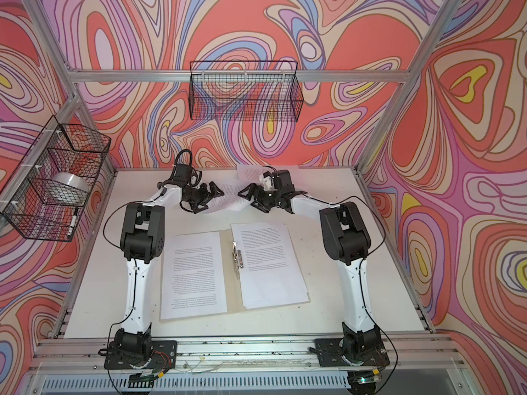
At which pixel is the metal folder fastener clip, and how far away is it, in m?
(238, 263), 0.922 m
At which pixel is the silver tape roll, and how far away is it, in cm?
(64, 187), 70.8 cm
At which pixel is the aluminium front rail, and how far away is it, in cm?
(289, 353), 76.6 cm
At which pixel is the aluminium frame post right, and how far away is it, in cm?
(440, 26), 79.5 cm
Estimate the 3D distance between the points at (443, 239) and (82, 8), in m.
1.298
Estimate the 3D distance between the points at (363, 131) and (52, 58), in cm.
121.7
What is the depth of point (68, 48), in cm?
85.4
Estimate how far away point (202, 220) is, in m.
1.072
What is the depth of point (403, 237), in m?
0.985
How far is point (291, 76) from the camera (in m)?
0.911
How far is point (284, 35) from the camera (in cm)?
85.8
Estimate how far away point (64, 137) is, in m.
0.857
